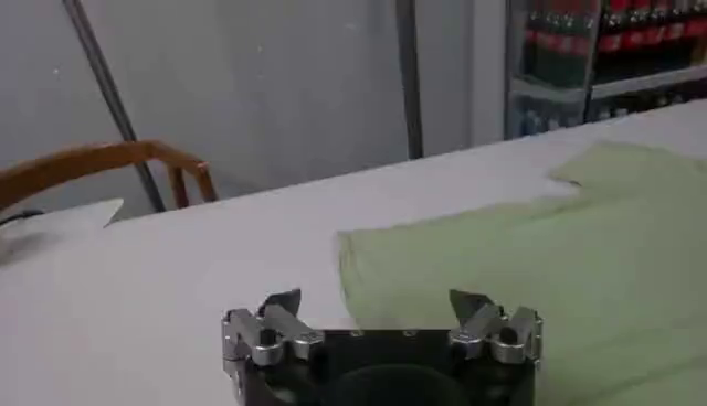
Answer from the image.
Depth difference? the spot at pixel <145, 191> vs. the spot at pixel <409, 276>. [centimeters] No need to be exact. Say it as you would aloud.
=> One hundred twenty-two centimetres
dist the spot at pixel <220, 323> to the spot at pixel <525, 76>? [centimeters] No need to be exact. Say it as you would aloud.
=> One hundred thirty-three centimetres
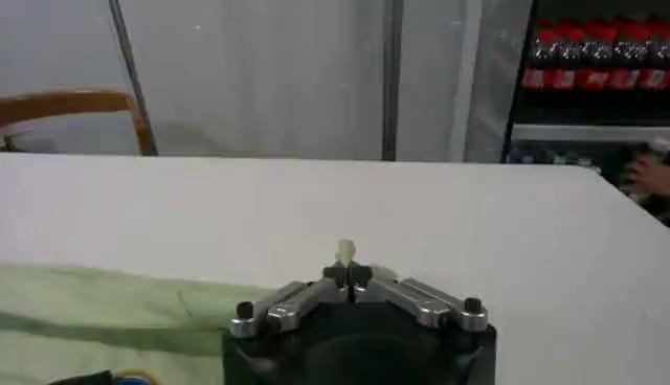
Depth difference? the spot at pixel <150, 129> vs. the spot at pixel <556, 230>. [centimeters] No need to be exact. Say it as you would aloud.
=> One hundred thirty-six centimetres
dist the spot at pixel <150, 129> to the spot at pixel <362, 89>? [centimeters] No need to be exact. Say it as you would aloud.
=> One hundred ten centimetres
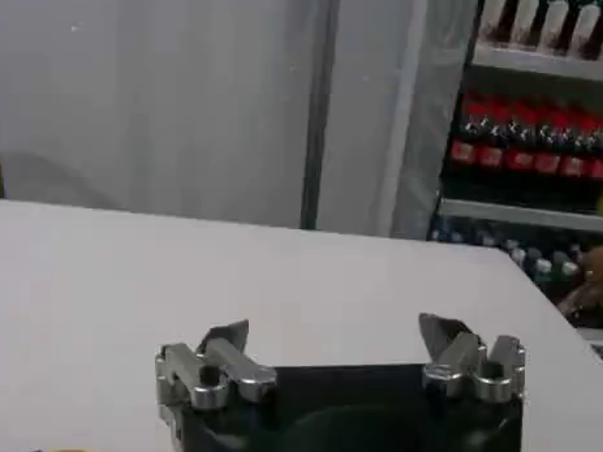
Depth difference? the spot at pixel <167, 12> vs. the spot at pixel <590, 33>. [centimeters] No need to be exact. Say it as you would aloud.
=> Fifty-seven centimetres
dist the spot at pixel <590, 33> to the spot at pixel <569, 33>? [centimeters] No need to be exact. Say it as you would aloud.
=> Four centimetres
